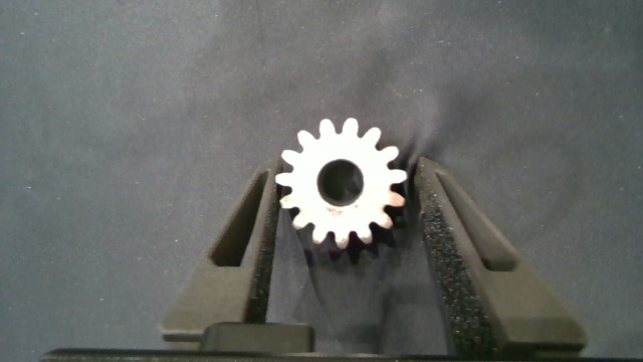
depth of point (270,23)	127 mm
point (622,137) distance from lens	115 mm
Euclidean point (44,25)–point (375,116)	145 mm
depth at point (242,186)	131 mm
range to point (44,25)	138 mm
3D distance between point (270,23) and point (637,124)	139 mm
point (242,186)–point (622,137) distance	141 mm
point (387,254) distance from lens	125 mm
